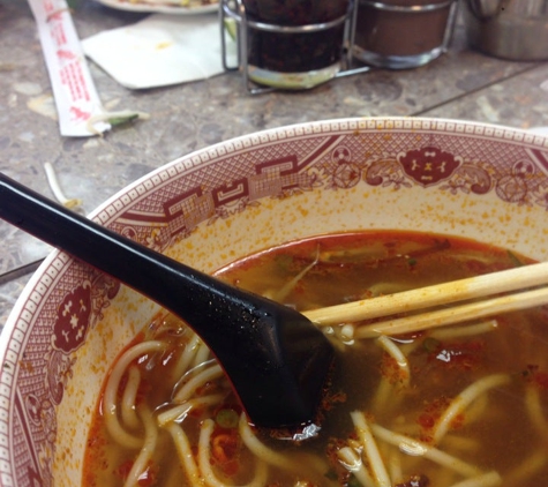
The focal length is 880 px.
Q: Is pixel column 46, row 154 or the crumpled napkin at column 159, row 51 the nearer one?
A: pixel column 46, row 154
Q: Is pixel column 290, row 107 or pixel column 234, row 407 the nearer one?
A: pixel column 234, row 407
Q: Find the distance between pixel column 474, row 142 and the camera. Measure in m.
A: 0.452 meters
